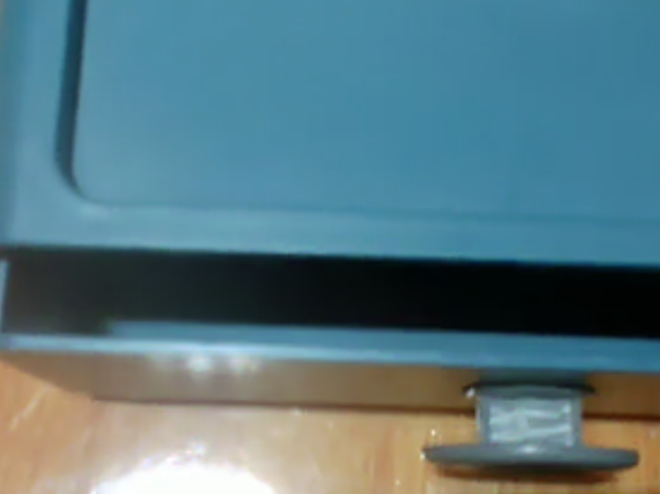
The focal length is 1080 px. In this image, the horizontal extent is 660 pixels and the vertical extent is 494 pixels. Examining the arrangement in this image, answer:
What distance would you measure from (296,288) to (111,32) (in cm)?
6.6

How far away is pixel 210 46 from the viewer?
0.646ft

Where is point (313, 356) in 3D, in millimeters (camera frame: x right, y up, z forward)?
(-3, -19, 188)

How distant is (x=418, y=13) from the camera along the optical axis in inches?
7.88

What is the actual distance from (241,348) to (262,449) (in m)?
0.071

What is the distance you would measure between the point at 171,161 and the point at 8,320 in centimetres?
4.0

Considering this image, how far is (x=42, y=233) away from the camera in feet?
0.596

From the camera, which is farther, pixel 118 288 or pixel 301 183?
pixel 118 288

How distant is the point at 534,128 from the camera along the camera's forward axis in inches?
7.65

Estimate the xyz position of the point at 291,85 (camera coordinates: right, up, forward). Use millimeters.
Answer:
(-7, 29, 195)

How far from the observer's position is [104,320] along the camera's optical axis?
0.241 metres

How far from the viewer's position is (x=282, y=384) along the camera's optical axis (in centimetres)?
22.0

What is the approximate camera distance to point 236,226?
0.184 meters

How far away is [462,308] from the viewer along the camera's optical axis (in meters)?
0.236

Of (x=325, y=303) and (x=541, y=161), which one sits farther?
(x=325, y=303)

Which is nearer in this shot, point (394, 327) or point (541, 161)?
point (541, 161)

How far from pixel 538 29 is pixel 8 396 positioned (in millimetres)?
146
